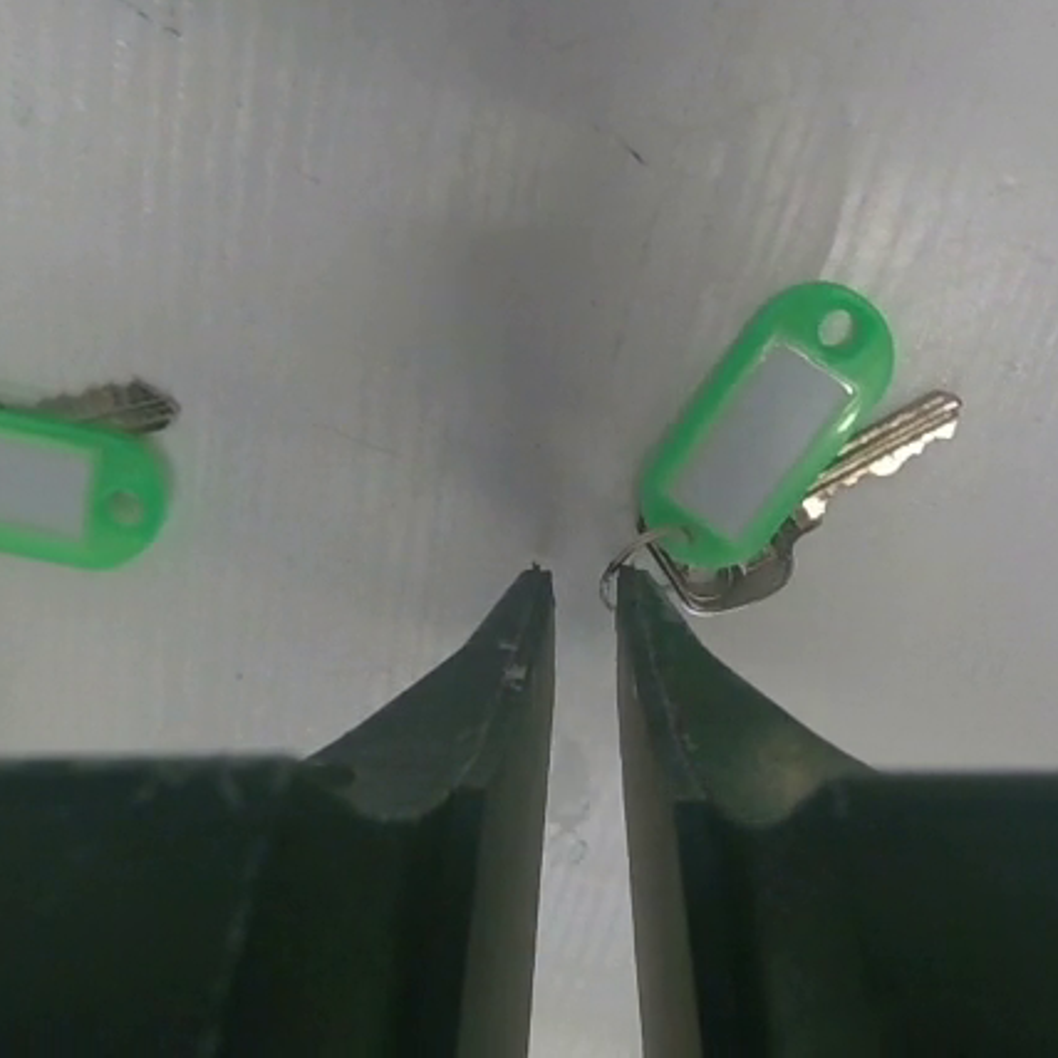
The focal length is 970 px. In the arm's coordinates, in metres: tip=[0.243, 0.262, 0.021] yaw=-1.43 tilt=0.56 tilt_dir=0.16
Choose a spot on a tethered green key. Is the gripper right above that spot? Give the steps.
Tethered green key: pixel (11, 484)
Spot straight below the gripper: (585, 560)
Gap right in the picture ≈ -0.089 m
Gap up in the picture ≈ 0.017 m
Picture right, in the arm's axes = (cos(yaw), sin(yaw)) = (cos(-1.43), sin(-1.43)) = (0.140, -0.990)
Picture up, in the arm's axes = (-sin(yaw), cos(yaw)) = (0.990, 0.140)
Move = gap right × picture right + gap up × picture up = -0.089 × (0.140, -0.990) + 0.017 × (0.990, 0.140) = (0.004, 0.090) m
Target = tip + move = (0.243, 0.262) + (0.004, 0.090) = (0.247, 0.352) m
Distance to move = √(0.004² + 0.090²) = 0.090 m
Lined up (within 0.02 m)? 0.090 ≥ 0.02, so no
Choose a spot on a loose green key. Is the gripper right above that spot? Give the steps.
Loose green key: pixel (769, 442)
Spot straight below the gripper: (585, 560)
Gap right in the picture ≈ 0.029 m
Gap up in the picture ≈ 0.021 m
Picture right, in the arm's axes = (cos(yaw), sin(yaw)) = (cos(-1.43), sin(-1.43)) = (0.140, -0.990)
Picture up, in the arm's axes = (-sin(yaw), cos(yaw)) = (0.990, 0.140)
Move = gap right × picture right + gap up × picture up = 0.029 × (0.140, -0.990) + 0.021 × (0.990, 0.140) = (0.025, -0.026) m
Target = tip + move = (0.243, 0.262) + (0.025, -0.026) = (0.268, 0.236) m
Distance to move = √(0.025² + (-0.026)²) = 0.036 m
Lined up (within 0.02 m)? 0.036 ≥ 0.02, so no
